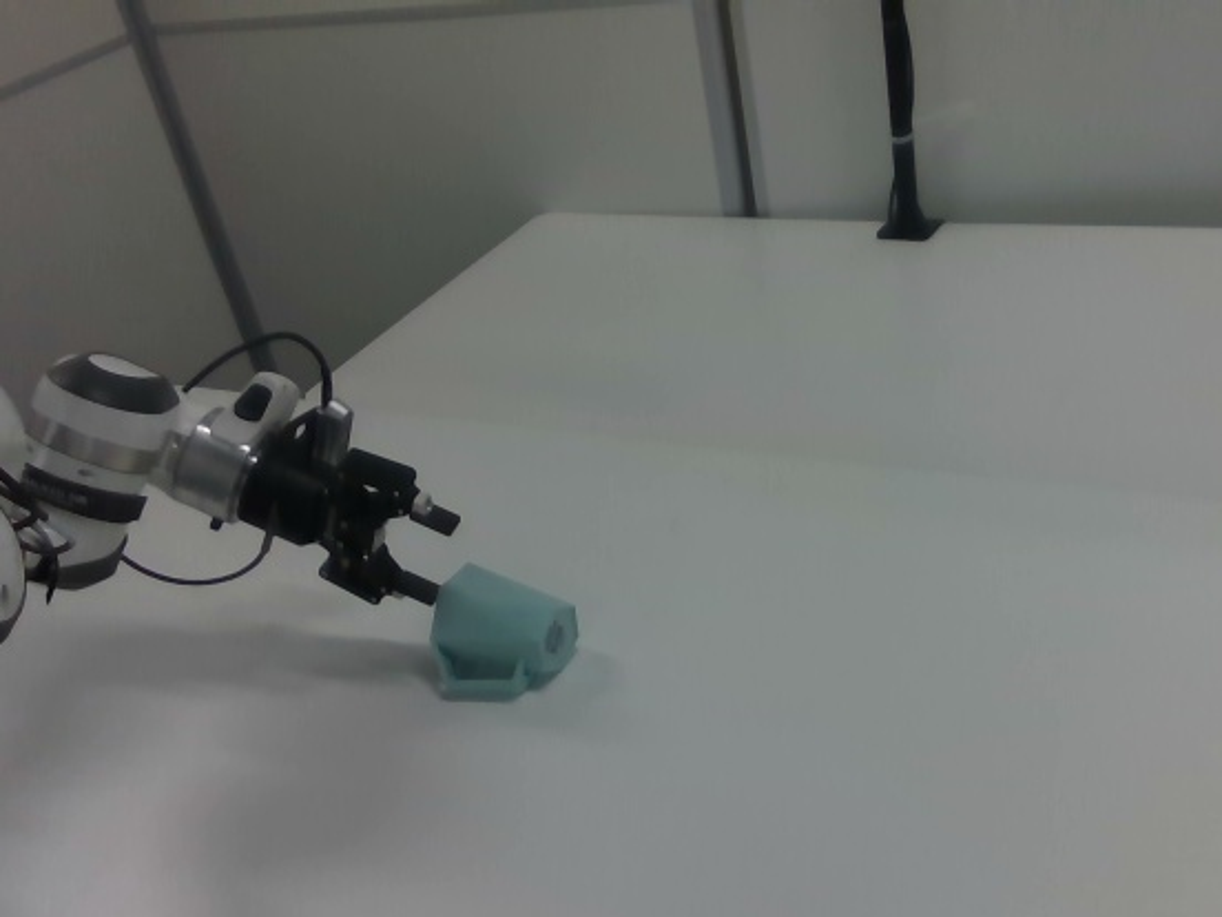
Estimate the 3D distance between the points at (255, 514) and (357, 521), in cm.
8.4
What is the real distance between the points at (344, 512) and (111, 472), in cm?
18.1
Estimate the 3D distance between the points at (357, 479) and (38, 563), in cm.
24.0
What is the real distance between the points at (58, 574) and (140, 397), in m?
0.146
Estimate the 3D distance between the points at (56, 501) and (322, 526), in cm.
20.8
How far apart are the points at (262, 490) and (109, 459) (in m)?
0.125
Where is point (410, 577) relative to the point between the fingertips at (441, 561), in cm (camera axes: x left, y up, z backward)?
3.4, -1.4, -3.3
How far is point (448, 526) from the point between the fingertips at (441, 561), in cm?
5.0
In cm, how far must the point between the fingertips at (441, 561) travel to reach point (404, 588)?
5.0
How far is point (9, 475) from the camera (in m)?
0.832
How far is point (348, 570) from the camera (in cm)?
117.9
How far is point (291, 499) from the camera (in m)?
1.103
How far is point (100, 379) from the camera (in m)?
1.016
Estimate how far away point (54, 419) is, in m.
1.005
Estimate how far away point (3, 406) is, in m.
0.817
